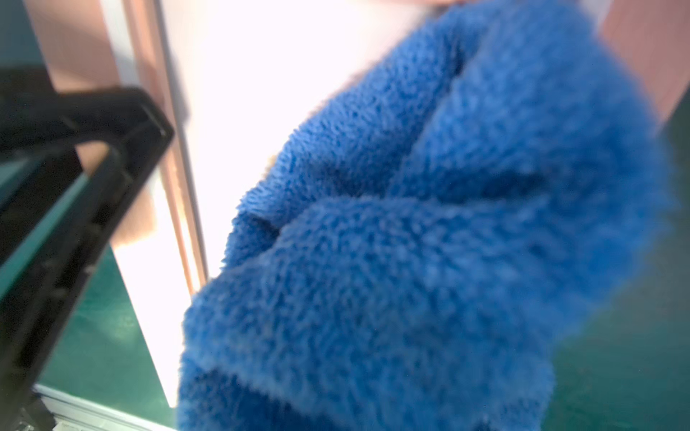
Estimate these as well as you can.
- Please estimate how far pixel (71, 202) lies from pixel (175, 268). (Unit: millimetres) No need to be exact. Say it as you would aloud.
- Forty-seven millimetres.
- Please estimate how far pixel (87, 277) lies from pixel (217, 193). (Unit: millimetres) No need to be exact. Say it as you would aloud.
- Forty-one millimetres.
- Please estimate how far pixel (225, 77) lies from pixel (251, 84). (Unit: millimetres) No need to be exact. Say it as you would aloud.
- Eight millimetres.
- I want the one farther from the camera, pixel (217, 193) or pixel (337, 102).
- Pixel (217, 193).
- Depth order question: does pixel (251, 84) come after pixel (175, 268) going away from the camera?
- No.
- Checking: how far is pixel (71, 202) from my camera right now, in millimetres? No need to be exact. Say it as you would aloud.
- Fifty-eight millimetres.
